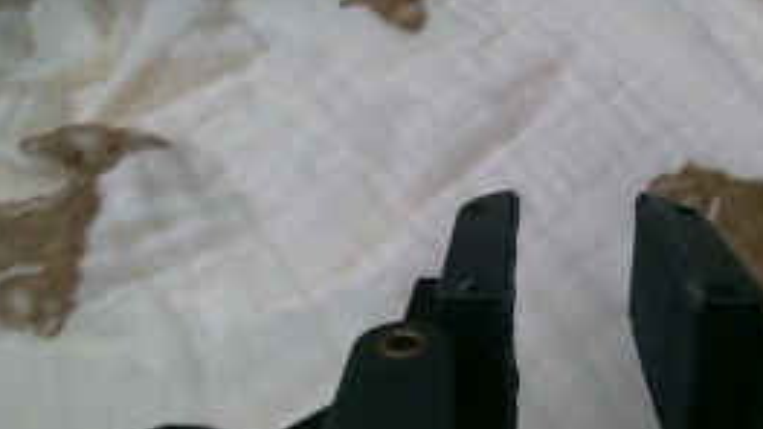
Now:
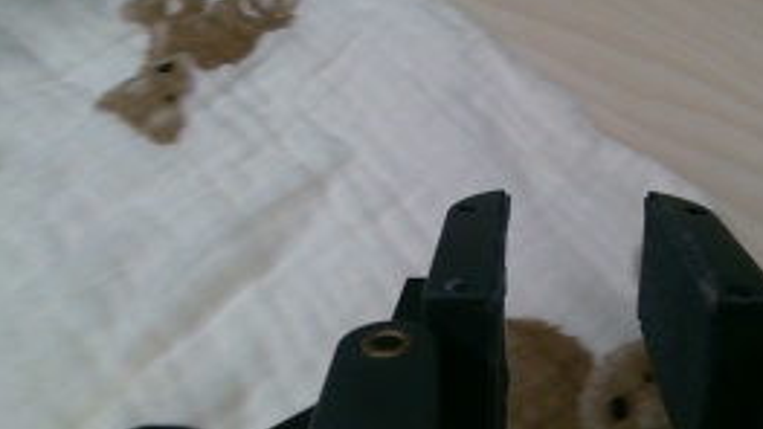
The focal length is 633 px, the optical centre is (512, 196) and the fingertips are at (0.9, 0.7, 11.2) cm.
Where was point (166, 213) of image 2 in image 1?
[421, 87]
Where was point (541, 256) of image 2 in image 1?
out of view
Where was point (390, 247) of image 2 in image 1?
[625, 119]
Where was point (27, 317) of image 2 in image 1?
[319, 161]
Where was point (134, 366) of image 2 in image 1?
[417, 202]
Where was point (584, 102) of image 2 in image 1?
out of view
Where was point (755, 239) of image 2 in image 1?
out of view
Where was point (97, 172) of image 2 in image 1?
[354, 55]
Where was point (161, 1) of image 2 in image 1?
out of view
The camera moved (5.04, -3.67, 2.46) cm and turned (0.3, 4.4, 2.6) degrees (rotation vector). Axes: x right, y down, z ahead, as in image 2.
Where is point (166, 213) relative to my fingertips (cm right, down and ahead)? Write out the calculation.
In image 1: (421, 87)
Lens distortion: small
With the camera's turn undone = (421, 87) rotated by (-0.3, -4.4, -2.6) degrees = (366, 94)
Disparity in x = 366 - 166 = 200 px
Pixels from centre = 366 - 512 = -146 px
Depth = (focal length * move right - pixels from centre * move ahead) / disparity = (633 * 5.04 - (-146) * 2.46) / 200 = (3190.32 - (-359.16)) / 200 = 3549.48 / 200 = 17.7 cm
Right of the camera = (x - centre x) * depth / focal length = (166 - 512) * 17.7 / 633 = -9.7 cm
Down from the camera = (y - centre y) * depth / focal length = (213 - 196) * 17.7 / 633 = 0.5 cm
Offset = (right, down, depth) - fingertips = (-9.7, 0.5, 17.7) - (0.9, 0.7, 11.2) = (-10.6, -0.2, 6.5) cm
Between the fingers? no
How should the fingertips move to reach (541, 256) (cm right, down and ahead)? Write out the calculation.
In image 1: out of view, so can't triangulate
Estimated depth ~ 16.4 cm
Right of the camera = (x - centre x) * depth / focal length = (541 - 512) * 16.4 / 633 = 0.8 cm
Down from the camera = (y - centre y) * depth / focal length = (256 - 196) * 16.4 / 633 = 1.6 cm
Offset = (right, down, depth) - fingertips = (0.8, 1.6, 16.4) - (0.9, 0.7, 11.2) = (-0.1, 0.9, 5.2) cm
Between the fingers? no
